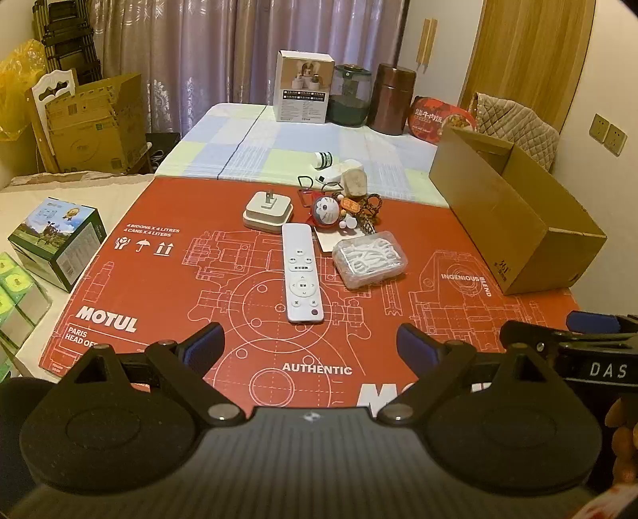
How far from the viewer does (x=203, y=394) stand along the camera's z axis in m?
0.066

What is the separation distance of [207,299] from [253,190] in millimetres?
231

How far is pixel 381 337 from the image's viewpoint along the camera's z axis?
1.046ft

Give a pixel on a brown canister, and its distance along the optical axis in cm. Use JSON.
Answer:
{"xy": [392, 98], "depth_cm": 70.2}

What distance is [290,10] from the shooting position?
1168 millimetres

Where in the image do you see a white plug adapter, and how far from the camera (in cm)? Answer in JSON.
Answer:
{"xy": [268, 210], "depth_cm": 40.7}

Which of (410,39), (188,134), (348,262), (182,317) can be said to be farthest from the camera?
(410,39)

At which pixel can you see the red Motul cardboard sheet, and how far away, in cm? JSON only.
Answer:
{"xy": [168, 288], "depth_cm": 33.1}

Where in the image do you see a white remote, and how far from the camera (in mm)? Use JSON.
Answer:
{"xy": [302, 276], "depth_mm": 351}

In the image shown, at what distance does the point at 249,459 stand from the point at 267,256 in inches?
13.76

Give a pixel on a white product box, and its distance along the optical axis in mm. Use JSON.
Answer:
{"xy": [304, 86], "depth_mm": 690}

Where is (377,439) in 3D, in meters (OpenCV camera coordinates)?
(0.013, 0.038, 0.052)

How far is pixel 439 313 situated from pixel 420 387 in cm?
31.5

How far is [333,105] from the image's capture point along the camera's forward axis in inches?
29.08

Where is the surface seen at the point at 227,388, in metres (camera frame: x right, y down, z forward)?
(-0.081, 0.128, 0.258)

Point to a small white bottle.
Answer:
[324, 160]

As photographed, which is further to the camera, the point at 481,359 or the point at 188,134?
the point at 188,134

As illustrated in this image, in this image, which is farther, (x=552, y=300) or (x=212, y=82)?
(x=212, y=82)

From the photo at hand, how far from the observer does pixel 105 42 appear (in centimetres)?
109.0

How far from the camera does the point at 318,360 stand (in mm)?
293

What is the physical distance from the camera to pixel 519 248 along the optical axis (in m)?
0.343

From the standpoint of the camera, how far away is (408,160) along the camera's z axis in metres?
0.661

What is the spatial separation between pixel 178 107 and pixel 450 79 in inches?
54.00
